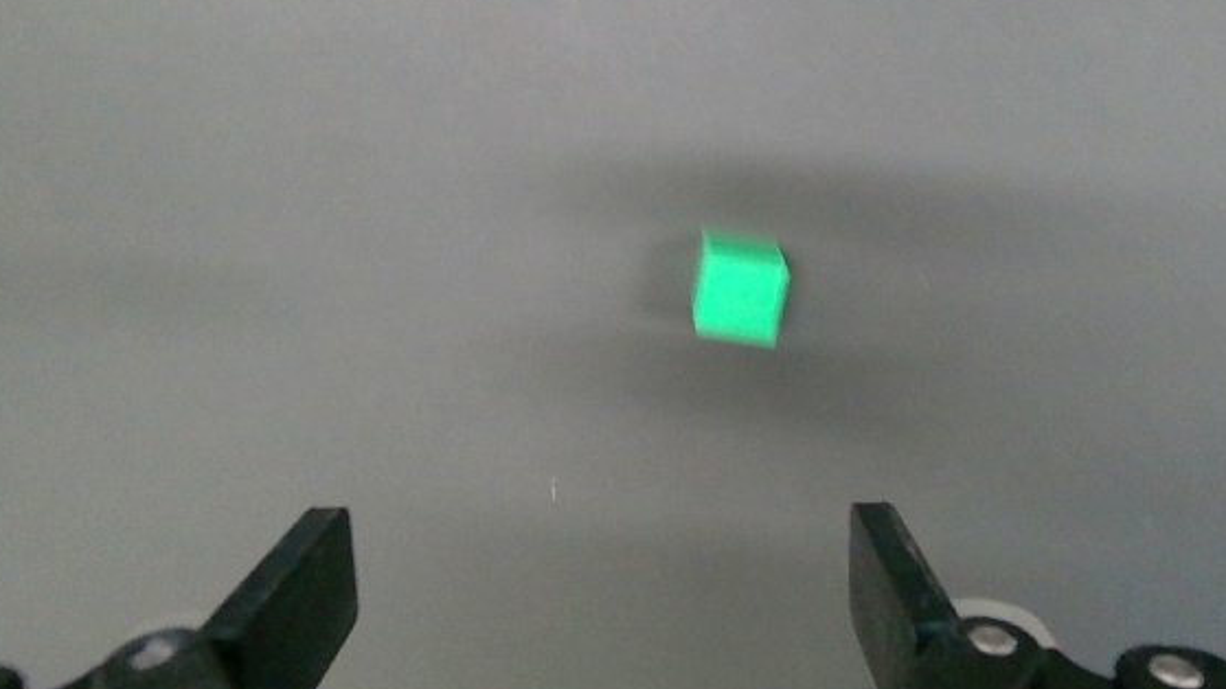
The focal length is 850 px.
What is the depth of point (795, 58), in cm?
37.5
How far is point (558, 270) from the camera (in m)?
0.40
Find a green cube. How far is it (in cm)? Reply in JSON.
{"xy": [742, 284], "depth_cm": 37.0}
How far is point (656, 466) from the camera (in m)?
0.43
